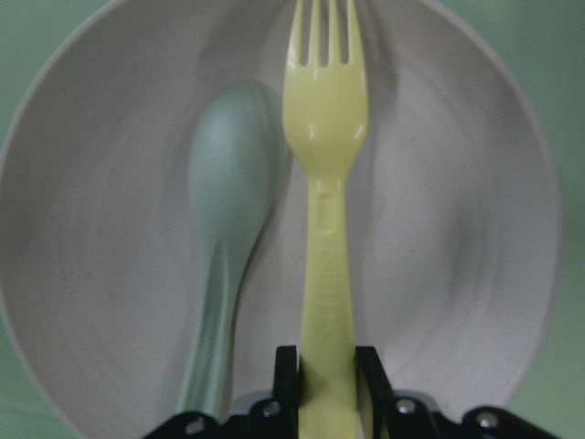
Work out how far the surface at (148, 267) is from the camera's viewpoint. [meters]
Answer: 0.173
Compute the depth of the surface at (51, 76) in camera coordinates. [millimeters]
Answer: 143
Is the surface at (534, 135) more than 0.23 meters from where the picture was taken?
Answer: no
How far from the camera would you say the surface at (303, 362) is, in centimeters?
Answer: 14.8
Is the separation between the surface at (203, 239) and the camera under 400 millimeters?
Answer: yes
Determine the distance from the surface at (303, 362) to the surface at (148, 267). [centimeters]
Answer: 7.4
